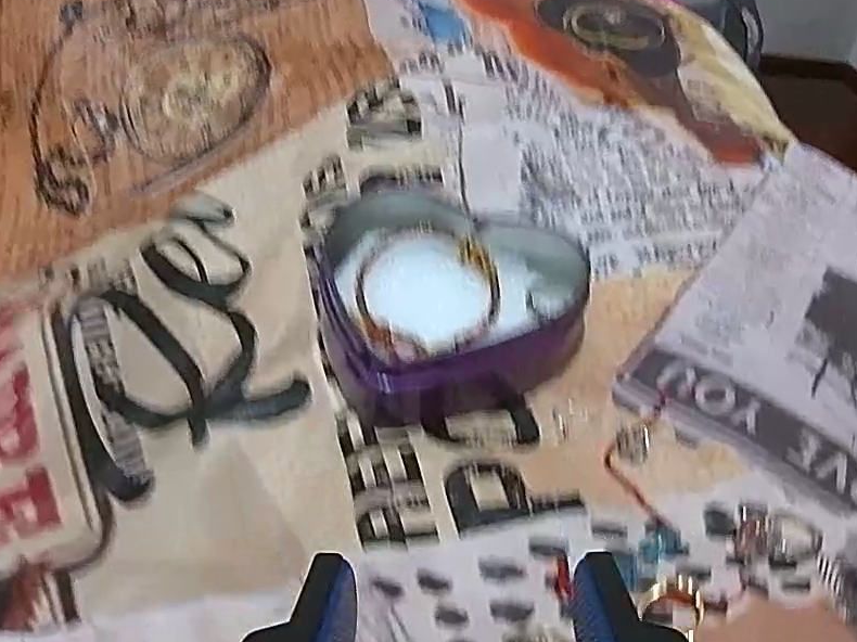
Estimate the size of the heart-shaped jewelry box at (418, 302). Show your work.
True span ≈ 9.9 cm
Opposite edges: (319, 320), (589, 274)
Apparent span = √((589 - 319)² + (320 - 274)²) = 274 px
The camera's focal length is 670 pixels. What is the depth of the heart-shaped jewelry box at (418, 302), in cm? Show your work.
Distance = focal length · true span / apparent span = 670 · 9.9 / 274 = 24.2 cm
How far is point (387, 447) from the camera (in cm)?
21.7
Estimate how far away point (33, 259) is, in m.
0.411
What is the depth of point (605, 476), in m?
0.219
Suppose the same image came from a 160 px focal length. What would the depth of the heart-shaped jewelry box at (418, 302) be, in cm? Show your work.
Distance = focal length · true span / apparent span = 160 · 9.9 / 274 = 5.8 cm
